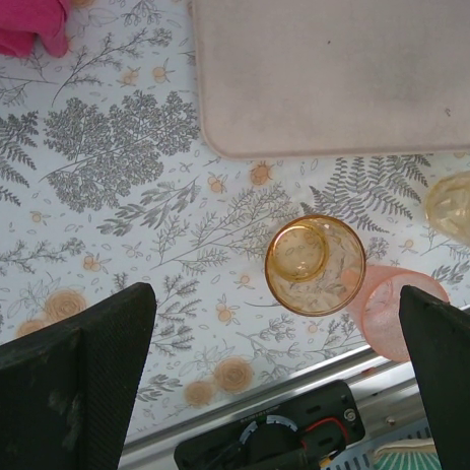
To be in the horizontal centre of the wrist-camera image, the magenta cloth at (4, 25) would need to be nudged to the right.
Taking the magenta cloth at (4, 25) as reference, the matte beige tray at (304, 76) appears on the right side in the photo.
